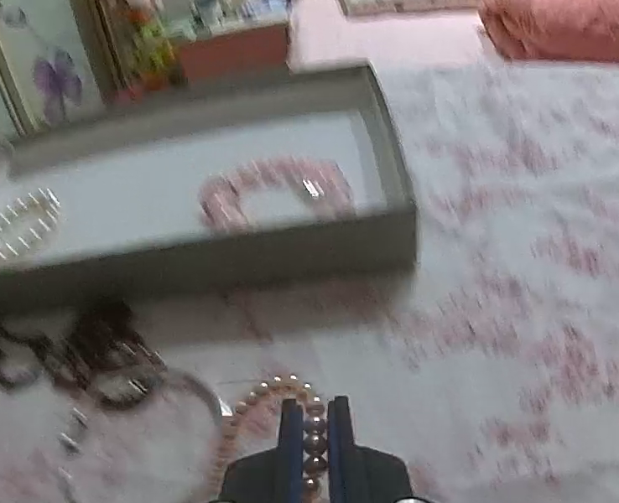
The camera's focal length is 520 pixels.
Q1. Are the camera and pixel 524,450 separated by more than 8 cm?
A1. yep

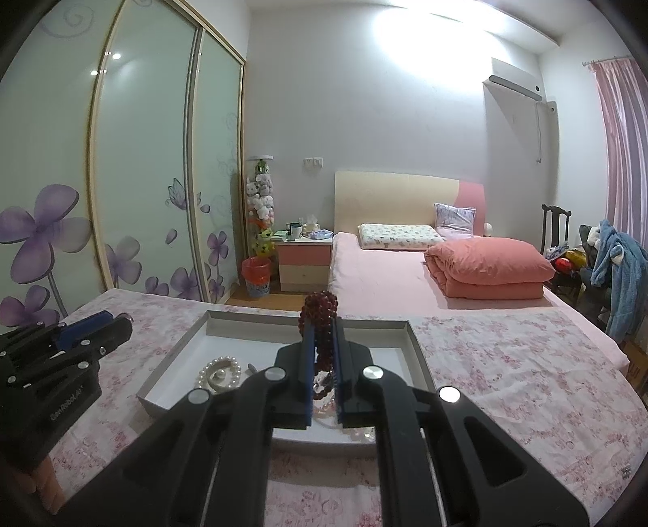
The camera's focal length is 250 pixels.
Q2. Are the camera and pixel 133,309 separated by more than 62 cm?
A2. nope

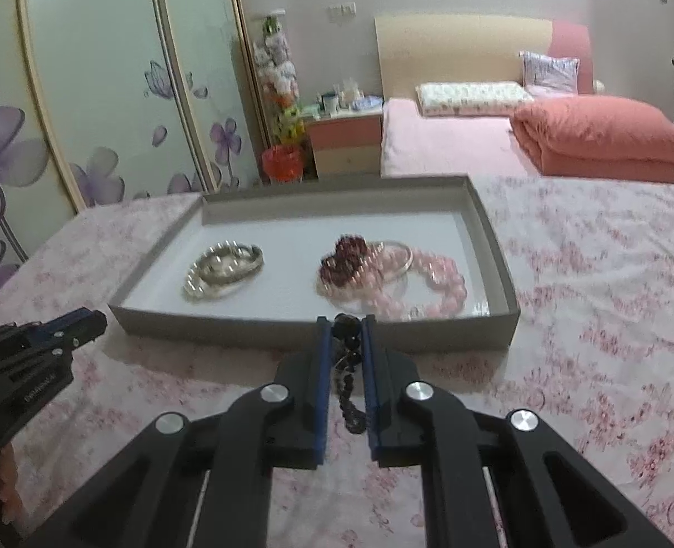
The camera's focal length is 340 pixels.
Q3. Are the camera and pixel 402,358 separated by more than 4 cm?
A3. yep

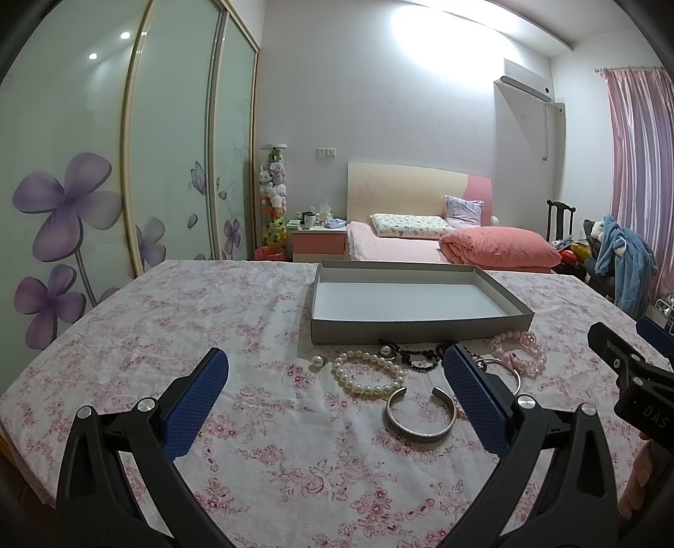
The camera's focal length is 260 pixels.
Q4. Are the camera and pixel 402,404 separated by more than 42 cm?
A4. nope

